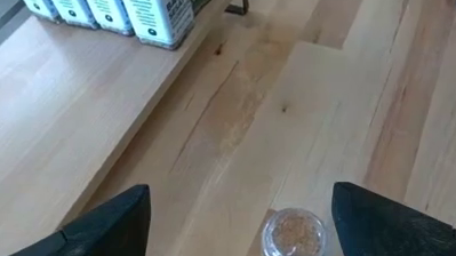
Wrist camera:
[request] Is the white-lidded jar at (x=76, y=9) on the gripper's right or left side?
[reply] Left, judging by the image.
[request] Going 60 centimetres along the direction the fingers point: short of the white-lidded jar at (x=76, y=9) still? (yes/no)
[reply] No.
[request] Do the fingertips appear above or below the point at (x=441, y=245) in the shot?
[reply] In the shot, the fingertips are above the point at (x=441, y=245).
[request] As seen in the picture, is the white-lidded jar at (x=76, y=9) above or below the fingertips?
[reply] In the picture, the white-lidded jar at (x=76, y=9) is above the fingertips.
